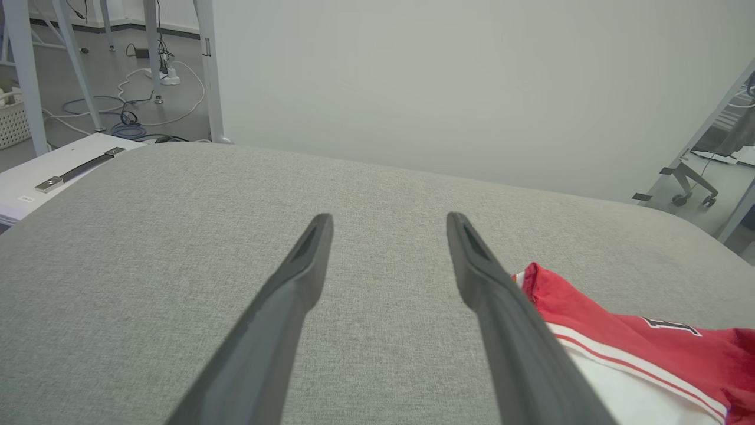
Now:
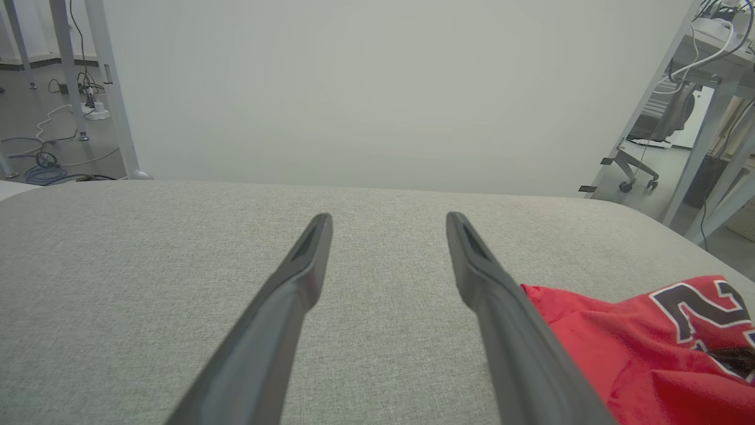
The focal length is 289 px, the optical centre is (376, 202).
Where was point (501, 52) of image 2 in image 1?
[576, 52]
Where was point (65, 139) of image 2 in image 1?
[142, 101]
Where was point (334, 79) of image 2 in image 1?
[408, 67]
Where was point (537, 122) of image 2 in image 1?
[601, 124]
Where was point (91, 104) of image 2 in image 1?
[164, 69]
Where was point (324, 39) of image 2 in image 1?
[404, 28]
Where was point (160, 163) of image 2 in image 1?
[241, 131]
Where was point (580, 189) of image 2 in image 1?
[635, 196]
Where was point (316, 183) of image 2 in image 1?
[376, 164]
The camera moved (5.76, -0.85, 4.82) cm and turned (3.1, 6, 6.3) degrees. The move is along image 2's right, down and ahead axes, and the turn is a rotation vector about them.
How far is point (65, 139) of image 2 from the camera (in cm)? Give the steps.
Match in image 1: (142, 101)
Lens distortion: too large to triangulate
Depth by eye ≈ 118.7 cm
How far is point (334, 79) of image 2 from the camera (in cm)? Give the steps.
Match in image 1: (408, 67)
Lens distortion: small
Without the rotation = (408, 67) rotated by (-3.1, -6, -6.3) degrees = (364, 85)
Shift in x = 364 − 334 = 30 px
Pixels from centre = 364 − 376 = -12 px
Depth = (focal length × move right − pixels from centre × move ahead) / shift = (289 × 5.76 − (-12) × 4.82) / 30 = (1664.64 − (-57.84)) / 30 = 1722.48 / 30 = 57.4 cm
